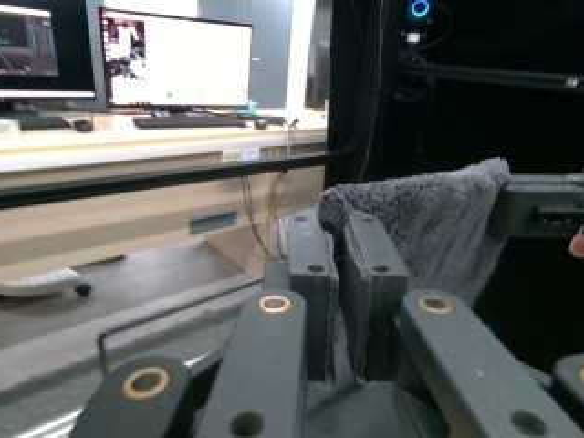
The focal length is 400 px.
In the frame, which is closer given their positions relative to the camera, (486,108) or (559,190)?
(559,190)

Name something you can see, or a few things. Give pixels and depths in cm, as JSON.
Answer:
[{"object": "pale wooden desk", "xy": [84, 145], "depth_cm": 120.0}, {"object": "keyboard", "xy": [188, 119], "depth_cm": 162.0}]

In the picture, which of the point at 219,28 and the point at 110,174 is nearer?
the point at 110,174

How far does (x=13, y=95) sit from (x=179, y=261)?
1.016 meters

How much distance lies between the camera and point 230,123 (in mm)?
1665

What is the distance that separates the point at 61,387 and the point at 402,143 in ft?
4.778

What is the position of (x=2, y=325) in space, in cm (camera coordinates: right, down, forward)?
(-110.4, 40.7, 148.9)

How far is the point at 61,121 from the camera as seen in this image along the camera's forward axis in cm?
138.5

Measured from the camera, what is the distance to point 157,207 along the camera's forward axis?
4.738 feet

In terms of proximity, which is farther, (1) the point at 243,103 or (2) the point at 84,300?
(1) the point at 243,103

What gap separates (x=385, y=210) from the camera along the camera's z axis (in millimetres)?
150

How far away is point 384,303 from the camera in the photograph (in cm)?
8.1

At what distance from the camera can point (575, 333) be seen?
3.991 ft

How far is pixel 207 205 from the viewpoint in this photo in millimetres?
1570

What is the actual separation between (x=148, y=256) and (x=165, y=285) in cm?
30.5

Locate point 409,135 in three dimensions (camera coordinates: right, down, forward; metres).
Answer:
(0.444, -0.314, 1.499)

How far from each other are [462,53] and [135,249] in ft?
4.311

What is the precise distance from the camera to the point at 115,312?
5.313 ft
